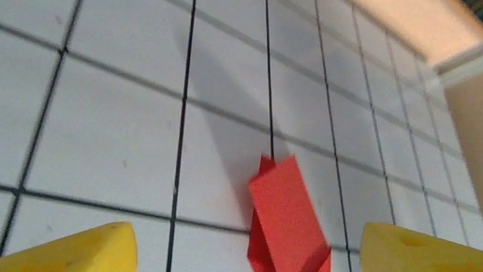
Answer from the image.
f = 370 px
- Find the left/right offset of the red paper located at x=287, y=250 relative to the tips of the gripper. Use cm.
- Best guess: 3.5cm to the right.
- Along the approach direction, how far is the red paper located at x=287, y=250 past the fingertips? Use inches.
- Roughly 5.8in ahead of the tips.
